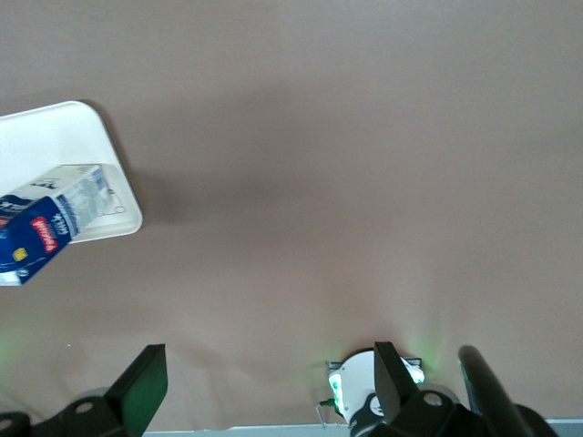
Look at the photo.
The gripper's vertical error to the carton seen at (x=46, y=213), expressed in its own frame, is 1.4 inches up.
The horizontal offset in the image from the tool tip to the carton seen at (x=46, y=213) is 11.7 inches left.
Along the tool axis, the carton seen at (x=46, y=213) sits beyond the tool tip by 11.1 inches.
